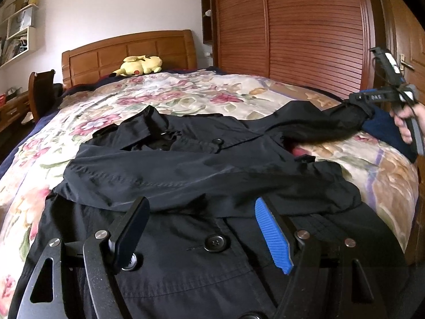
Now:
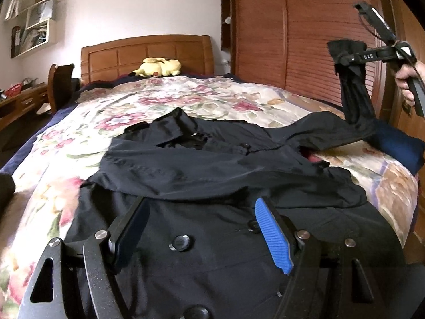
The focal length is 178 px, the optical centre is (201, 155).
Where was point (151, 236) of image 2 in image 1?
hidden
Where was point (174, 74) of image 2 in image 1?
[155, 71]
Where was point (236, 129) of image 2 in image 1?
[211, 123]
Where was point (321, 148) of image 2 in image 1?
[306, 138]
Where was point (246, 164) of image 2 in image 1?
[213, 165]
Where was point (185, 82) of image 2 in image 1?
[166, 78]
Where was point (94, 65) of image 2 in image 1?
[75, 69]
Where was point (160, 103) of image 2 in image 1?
[138, 102]
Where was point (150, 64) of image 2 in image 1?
[130, 63]
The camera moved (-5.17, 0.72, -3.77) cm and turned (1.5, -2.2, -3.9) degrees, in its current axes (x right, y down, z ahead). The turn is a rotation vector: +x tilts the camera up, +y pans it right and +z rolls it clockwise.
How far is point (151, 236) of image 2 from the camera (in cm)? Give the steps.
Same point in image 1: hidden, so can't triangulate
Depth ≈ 19.4 cm
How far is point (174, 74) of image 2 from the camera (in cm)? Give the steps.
Same point in image 1: (155, 71)
Lens distortion: too large to triangulate
Depth ≈ 149.7 cm
